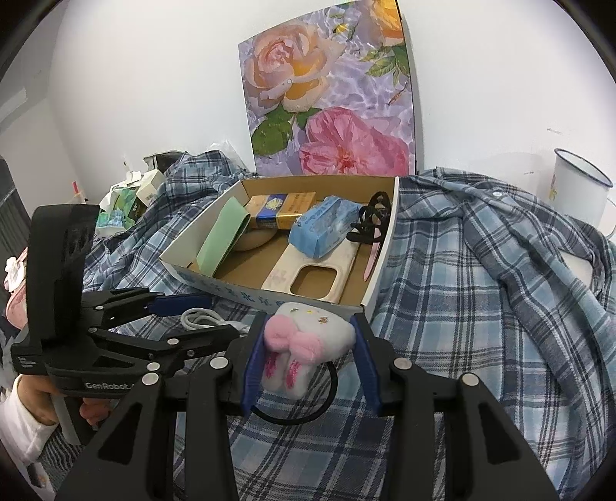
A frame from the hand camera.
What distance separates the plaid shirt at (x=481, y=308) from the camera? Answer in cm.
14.6 cm
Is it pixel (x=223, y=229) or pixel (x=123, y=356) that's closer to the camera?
pixel (x=123, y=356)
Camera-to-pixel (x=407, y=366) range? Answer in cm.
7.2 cm
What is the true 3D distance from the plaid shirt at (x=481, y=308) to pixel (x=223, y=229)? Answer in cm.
26.6 cm
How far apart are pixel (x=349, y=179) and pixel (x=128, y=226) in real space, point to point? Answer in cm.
45.2 cm
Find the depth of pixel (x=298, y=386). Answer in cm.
9.6 cm
